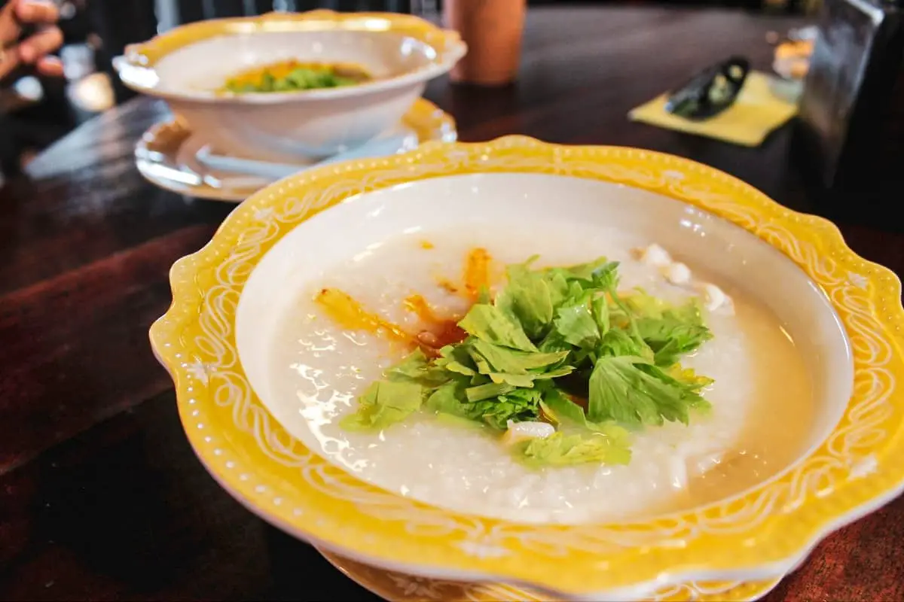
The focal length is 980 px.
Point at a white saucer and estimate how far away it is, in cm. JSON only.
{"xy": [248, 174], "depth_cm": 53.5}
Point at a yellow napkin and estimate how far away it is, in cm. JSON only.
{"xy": [731, 120], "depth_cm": 65.2}
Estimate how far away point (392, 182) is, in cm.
46.7
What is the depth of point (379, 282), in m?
0.45
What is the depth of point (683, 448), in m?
0.37
